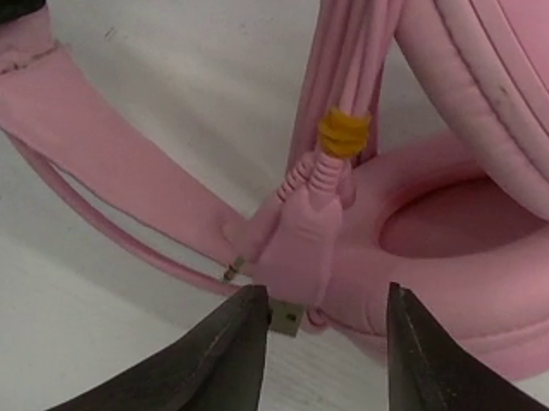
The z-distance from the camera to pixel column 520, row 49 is 0.130 m.
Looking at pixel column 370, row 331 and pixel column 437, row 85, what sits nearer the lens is pixel column 437, row 85.
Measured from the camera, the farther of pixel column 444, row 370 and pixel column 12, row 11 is pixel column 12, row 11.
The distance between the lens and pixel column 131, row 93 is 0.301 m.
